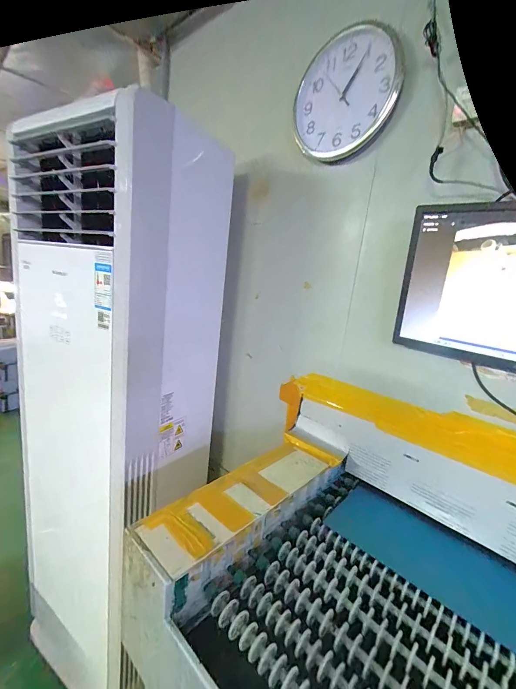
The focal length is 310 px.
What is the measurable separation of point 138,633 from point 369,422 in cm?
67.9

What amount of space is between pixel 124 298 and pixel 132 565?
0.570m

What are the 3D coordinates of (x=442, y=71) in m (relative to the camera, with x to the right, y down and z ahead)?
(0.371, -0.548, 0.621)

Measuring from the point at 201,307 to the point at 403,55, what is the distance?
2.915 feet

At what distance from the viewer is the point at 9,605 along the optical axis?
137.1 cm

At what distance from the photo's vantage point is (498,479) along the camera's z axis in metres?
0.677

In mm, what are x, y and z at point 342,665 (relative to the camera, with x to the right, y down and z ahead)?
(126, 481, 464)

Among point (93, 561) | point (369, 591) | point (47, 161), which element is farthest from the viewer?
point (93, 561)

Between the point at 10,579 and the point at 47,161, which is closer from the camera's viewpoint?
the point at 47,161

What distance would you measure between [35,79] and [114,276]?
187.6 centimetres

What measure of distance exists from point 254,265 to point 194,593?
911mm

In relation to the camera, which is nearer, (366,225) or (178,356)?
(366,225)

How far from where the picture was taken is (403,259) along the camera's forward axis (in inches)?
28.61

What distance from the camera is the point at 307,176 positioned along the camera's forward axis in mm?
905

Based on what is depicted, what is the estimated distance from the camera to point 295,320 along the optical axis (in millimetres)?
1030

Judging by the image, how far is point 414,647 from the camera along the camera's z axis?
0.501m

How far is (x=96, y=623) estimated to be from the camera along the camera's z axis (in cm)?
130.9

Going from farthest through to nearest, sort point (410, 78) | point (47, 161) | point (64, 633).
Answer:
point (64, 633), point (47, 161), point (410, 78)

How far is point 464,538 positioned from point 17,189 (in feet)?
5.300

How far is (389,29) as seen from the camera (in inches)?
27.44

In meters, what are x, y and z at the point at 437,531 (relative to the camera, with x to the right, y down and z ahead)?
(0.440, 0.460, 0.761)

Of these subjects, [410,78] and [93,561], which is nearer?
[410,78]

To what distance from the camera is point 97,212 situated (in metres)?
0.795
